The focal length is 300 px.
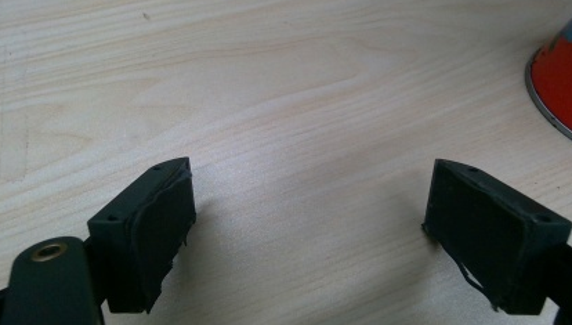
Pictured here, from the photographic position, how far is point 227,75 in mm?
136

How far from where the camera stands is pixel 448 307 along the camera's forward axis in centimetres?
9.1

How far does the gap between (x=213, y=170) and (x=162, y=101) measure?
42 millimetres

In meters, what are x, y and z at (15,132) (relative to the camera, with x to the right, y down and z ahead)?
(-0.109, -0.012, 0.119)

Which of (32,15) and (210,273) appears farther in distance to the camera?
(32,15)

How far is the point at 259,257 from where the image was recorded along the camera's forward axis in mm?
98

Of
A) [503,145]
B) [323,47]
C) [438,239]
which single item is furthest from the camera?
[323,47]

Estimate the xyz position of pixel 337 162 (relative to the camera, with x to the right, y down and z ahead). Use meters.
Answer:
(0.020, 0.000, 0.115)

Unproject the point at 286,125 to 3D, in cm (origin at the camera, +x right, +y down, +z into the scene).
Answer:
(0.0, -1.5, 12.3)

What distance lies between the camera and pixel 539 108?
127mm

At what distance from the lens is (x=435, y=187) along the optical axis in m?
0.086

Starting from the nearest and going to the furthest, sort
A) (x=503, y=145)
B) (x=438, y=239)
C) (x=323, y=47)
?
(x=438, y=239) → (x=503, y=145) → (x=323, y=47)

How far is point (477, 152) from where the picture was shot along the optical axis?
11.8 cm

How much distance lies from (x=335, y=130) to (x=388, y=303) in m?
0.065

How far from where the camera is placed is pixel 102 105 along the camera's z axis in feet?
0.415

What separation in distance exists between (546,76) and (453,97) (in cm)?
3.6

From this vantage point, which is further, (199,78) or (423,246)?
(199,78)

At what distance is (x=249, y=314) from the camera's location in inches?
3.53

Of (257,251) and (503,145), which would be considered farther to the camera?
(503,145)

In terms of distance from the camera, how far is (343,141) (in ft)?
0.393

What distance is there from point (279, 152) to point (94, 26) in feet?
0.396

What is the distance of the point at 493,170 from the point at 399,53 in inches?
2.67

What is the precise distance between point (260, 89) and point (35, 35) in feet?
0.390
